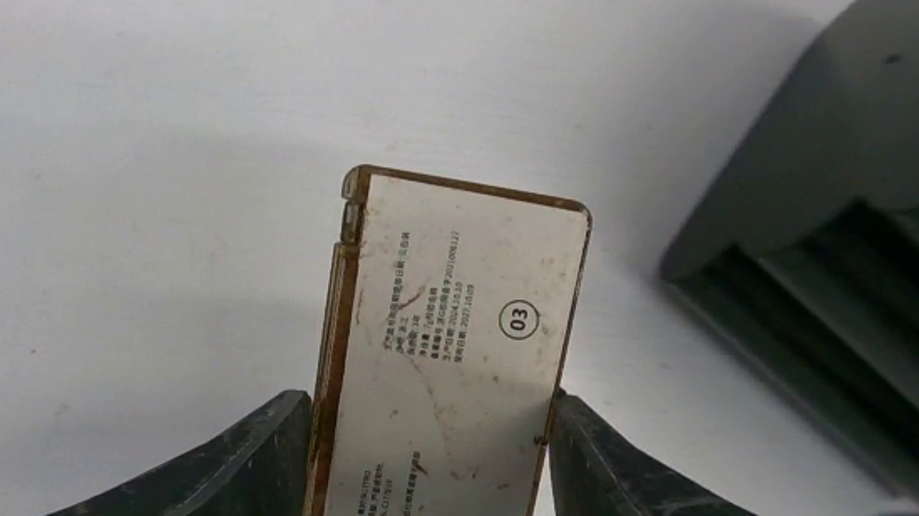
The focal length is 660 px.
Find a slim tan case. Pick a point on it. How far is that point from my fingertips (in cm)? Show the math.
Where the fingertips would meet: pixel (429, 409), depth ≈ 14.9 cm
Slim tan case: pixel (441, 448), depth ≈ 14.0 cm
Forward = object depth - fingertip depth = 14.0 - 14.9 = -0.9 cm
Right of the fingertips ≈ 0.3 cm
Down from the fingertips ≈ 0.7 cm
Total distance = √(forward² + right² + down²) = √((-0.9)² + 0.3² + 0.7²) = 1.2 cm
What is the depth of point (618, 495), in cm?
8.8
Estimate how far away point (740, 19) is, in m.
0.363
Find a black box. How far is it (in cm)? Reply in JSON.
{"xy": [834, 262], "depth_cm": 22.0}
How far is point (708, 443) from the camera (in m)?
0.330
